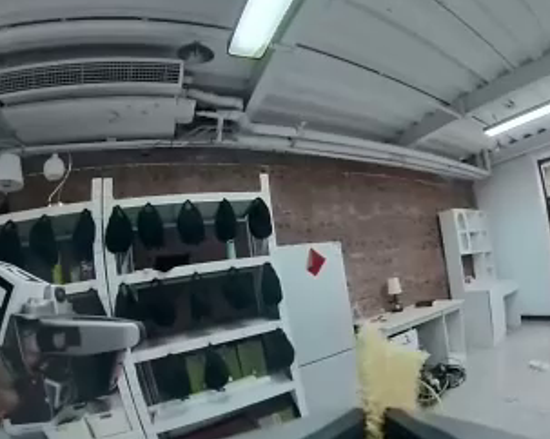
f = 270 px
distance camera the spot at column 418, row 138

About 9.6 feet

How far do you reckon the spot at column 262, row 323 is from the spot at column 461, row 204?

About 11.9 feet

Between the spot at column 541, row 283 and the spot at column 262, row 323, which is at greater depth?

The spot at column 541, row 283

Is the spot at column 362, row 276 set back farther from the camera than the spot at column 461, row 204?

No

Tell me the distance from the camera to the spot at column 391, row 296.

About 9.2 feet

